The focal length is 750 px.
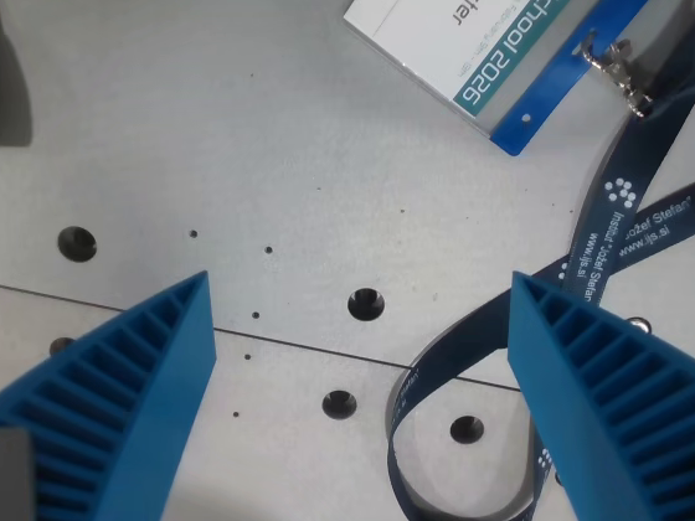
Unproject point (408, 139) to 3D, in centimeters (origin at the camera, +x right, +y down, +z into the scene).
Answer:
(2.8, -5.4, 33.7)

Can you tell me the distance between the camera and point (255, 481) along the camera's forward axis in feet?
1.366

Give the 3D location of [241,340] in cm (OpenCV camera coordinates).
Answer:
(-5.4, 4.0, 37.9)

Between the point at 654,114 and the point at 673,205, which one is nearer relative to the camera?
the point at 654,114

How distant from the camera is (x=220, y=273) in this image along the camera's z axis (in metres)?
0.365

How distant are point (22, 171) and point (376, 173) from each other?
0.160 metres

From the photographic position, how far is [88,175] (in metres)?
0.347

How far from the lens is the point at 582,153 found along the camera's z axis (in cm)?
33.8

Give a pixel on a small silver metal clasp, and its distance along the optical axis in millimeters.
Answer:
[616, 68], 321 millimeters

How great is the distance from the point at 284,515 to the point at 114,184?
8.21 inches

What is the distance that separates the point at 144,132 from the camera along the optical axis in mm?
338

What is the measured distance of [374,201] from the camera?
34.9cm

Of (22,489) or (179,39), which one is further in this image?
(179,39)

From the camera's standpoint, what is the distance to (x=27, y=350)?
1.260ft

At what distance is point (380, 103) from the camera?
0.331m

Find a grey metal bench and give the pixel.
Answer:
[212, 137]

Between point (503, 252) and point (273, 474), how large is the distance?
17.7 cm

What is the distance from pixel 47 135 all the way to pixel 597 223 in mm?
251
